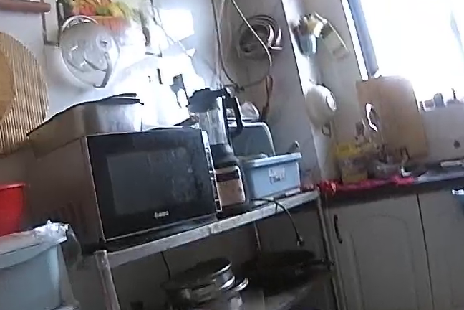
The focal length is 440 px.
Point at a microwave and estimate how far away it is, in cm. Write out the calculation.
Position in the image: (119, 186)
Edges: (110, 134), (131, 241)
Apparent size = √((131 − 110)² + (241 − 134)²) = 109 px
True size ≈ 26.9 cm
Distance = focal length × true size / apparent size = 440 × 26.9 / 109 = 108.6 cm
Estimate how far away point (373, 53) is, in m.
2.323
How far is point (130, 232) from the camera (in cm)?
104.8
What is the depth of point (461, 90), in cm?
204.3
